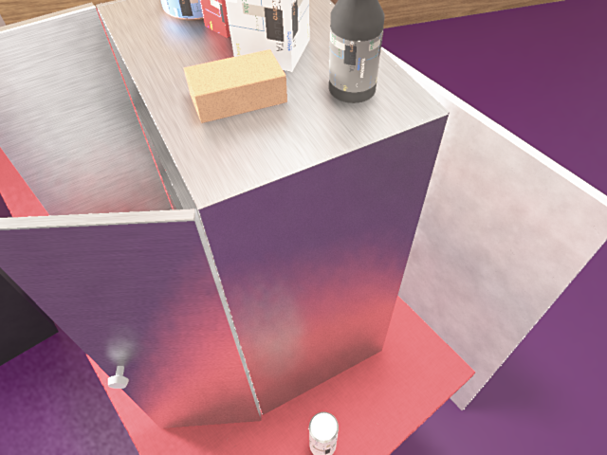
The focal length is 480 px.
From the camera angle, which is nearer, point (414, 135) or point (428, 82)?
point (414, 135)

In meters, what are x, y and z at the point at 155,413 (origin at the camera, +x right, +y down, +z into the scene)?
(-0.275, 0.346, 0.897)

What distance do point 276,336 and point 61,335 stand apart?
4.906 feet

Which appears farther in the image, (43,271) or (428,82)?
(428,82)

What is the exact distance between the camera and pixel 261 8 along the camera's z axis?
523 millimetres

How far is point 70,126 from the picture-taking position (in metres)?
0.78

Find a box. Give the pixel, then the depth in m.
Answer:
[236, 85], 0.503 m

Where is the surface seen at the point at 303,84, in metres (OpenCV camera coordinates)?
(0.000, -0.169, 0.562)

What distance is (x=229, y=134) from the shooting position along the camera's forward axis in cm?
51.2

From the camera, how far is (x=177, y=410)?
0.89 m

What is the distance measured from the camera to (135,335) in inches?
24.71

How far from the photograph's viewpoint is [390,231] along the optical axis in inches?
26.17

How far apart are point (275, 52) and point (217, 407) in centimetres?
64.2

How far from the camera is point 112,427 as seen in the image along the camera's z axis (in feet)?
5.54

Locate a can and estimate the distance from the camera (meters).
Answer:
[323,433], 0.836 meters

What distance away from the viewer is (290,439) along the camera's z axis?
958 mm

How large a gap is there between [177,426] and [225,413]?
0.393ft

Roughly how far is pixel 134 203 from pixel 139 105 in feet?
0.75
